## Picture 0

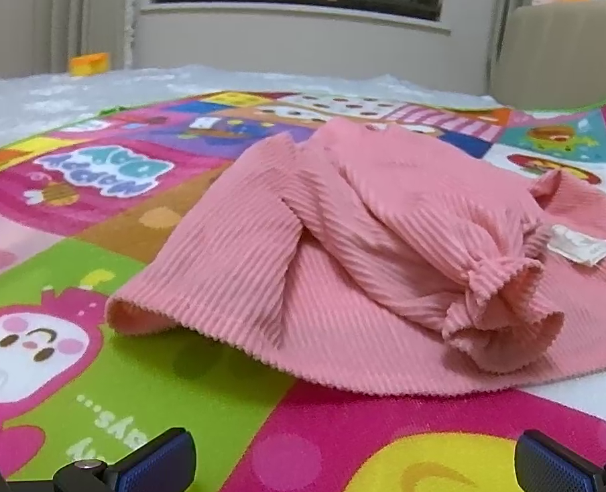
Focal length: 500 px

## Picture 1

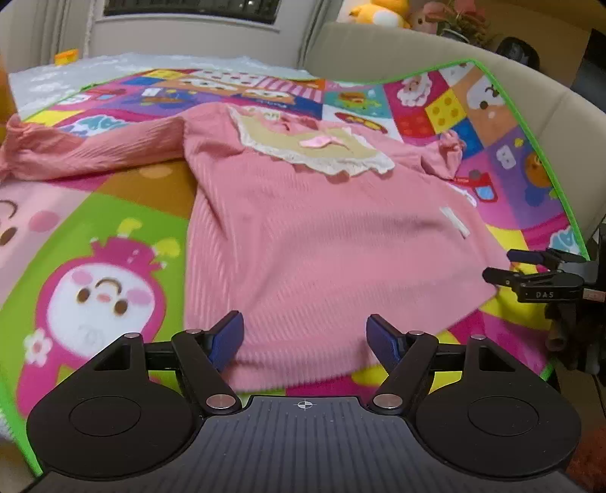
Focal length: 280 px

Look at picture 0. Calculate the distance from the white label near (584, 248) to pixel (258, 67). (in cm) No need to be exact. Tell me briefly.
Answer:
About 219 cm apart.
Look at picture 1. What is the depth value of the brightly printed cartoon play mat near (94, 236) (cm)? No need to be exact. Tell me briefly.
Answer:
About 16 cm from the camera.
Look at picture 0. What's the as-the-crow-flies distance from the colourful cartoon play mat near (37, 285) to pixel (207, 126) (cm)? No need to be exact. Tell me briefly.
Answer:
Somewhere around 42 cm.
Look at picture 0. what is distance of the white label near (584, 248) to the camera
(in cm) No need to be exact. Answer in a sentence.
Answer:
I'd say 30 cm.
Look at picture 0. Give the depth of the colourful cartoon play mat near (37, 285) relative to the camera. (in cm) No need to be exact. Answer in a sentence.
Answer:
I'd say 25 cm.
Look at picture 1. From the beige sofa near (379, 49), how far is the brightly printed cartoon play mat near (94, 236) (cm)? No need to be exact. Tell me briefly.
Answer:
~102 cm
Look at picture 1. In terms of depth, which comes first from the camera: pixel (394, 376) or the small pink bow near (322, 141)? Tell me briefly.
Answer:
Should be pixel (394, 376).
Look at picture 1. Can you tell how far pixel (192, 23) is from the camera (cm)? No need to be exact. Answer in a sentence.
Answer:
It's roughly 146 cm from the lens.
